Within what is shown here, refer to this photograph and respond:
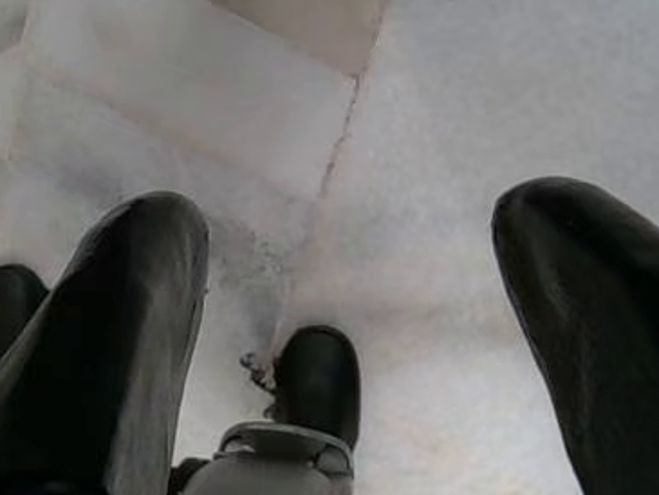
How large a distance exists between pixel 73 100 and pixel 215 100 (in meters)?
0.130

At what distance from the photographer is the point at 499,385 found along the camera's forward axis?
63.4 centimetres

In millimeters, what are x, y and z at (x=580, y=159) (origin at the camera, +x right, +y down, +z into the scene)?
(206, -74, 621)

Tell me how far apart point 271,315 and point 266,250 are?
5.6 centimetres

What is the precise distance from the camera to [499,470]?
640mm

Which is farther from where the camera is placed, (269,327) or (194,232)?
(269,327)

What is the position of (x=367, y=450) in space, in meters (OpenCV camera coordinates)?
(0.031, 0.171, 0.641)

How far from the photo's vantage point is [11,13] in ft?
2.040

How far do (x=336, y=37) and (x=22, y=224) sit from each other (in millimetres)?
326

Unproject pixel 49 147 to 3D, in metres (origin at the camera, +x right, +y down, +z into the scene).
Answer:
(-0.251, -0.090, 0.630)

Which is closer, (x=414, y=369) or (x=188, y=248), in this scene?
(x=188, y=248)

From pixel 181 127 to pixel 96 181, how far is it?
0.298 ft

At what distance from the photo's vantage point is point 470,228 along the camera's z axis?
2.048 ft

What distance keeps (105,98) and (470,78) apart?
316 mm

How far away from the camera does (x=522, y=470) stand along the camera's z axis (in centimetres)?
63.9

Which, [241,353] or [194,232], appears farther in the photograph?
[241,353]

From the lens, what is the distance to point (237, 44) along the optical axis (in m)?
0.617

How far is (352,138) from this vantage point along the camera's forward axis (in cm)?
62.1

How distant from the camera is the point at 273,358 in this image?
63.6 centimetres

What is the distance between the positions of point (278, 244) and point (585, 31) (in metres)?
0.310

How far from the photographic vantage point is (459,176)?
2.039ft
